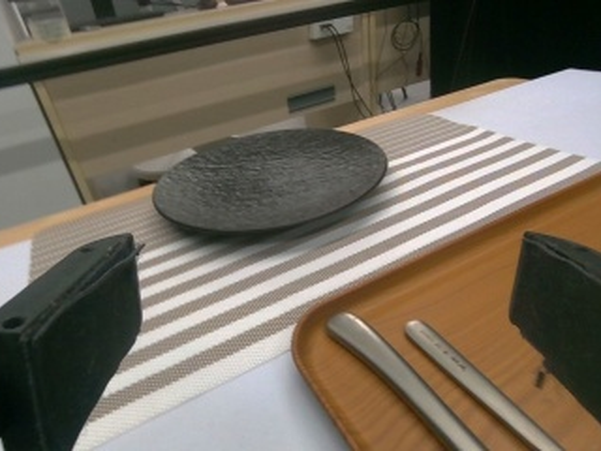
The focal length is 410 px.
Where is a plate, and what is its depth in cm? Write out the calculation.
Position in the image: (273, 181)
Edge pixels: (154, 204), (386, 158)
Apparent size = √((386 - 154)² + (204 - 158)²) = 237 px
Actual size ≈ 19.7 cm
Distance = focal length × actual size / apparent size = 410 × 19.7 / 237 = 34.1 cm
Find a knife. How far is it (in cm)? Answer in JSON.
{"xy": [354, 333], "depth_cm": 20.5}
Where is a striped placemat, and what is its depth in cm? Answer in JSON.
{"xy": [231, 286], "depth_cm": 26.3}
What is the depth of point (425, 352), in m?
0.193
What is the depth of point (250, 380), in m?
0.199
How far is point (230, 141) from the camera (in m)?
0.448
